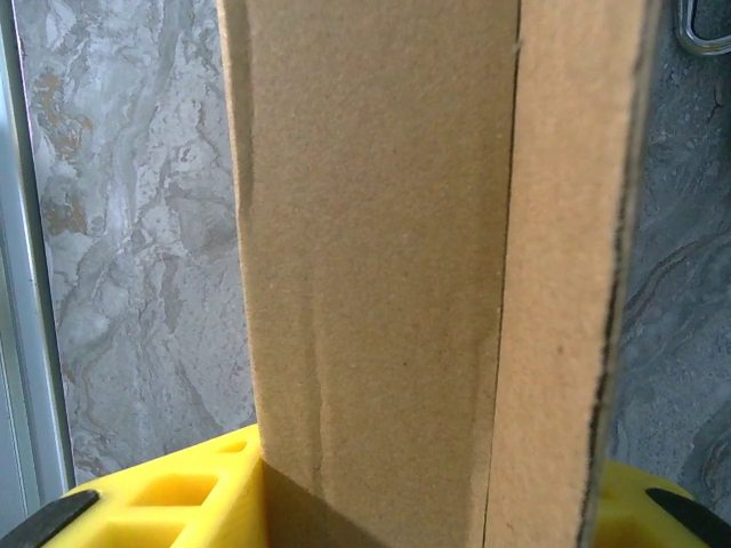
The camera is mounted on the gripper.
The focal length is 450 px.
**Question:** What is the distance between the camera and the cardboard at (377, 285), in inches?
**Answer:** Its depth is about 2.4 in.

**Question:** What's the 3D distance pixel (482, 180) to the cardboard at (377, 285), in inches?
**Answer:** Approximately 0.8 in.

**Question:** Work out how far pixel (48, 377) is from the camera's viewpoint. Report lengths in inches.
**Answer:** About 8.2 in.

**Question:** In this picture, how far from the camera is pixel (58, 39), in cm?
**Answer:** Somewhere near 19.4 cm.

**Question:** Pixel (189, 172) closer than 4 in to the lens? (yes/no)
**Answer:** No.

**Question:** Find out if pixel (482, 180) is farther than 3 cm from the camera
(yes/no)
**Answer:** Yes.

